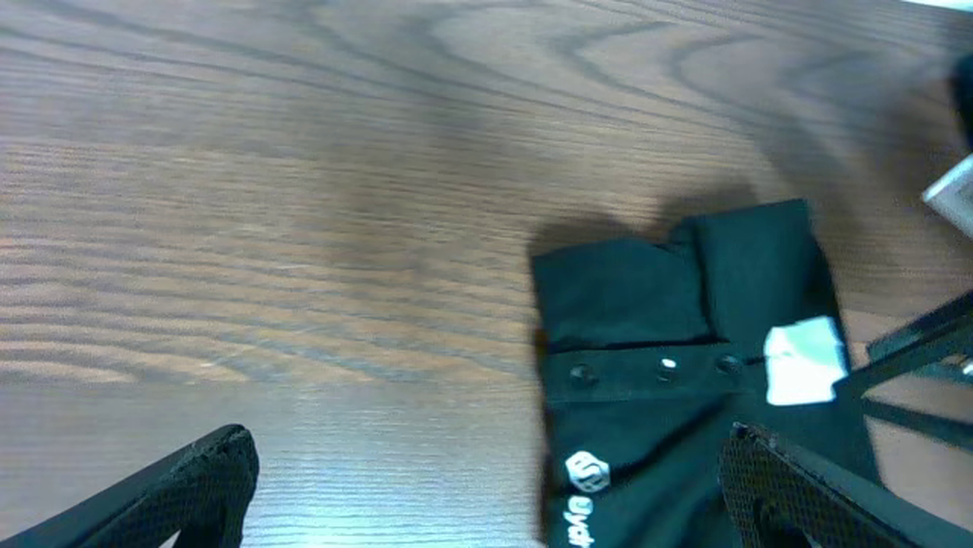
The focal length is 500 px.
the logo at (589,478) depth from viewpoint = 27.1 centimetres
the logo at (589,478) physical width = 2.3 centimetres
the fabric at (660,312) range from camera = 29.0 centimetres
